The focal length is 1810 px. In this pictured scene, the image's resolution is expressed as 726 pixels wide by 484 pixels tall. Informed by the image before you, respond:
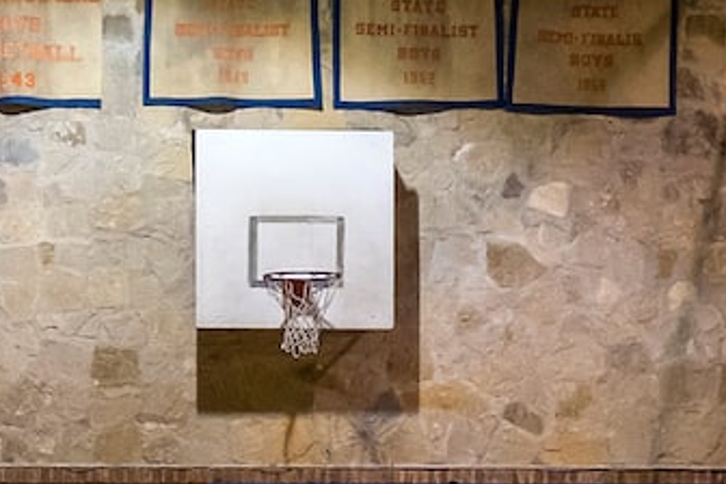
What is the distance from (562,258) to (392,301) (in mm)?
1139

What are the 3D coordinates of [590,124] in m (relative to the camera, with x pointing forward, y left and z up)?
(10.60, -1.31, 0.67)

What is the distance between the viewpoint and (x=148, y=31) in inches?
406

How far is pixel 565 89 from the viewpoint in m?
10.6

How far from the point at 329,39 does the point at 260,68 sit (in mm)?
430

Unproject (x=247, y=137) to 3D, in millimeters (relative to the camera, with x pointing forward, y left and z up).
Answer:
(9996, 635, 572)

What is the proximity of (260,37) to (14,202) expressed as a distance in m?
1.68

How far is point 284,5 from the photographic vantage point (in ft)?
34.2

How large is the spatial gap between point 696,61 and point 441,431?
2.64m

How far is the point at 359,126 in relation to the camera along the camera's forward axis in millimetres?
10418

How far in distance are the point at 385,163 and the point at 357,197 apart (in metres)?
0.25

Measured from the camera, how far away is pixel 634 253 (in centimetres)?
1050

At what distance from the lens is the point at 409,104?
10.4m

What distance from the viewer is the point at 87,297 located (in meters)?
10.0

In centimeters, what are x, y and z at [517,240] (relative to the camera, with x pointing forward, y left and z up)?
(1041, -88, 0)

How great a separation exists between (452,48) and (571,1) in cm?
76

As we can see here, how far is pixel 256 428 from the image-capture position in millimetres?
10084

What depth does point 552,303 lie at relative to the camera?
1039 cm
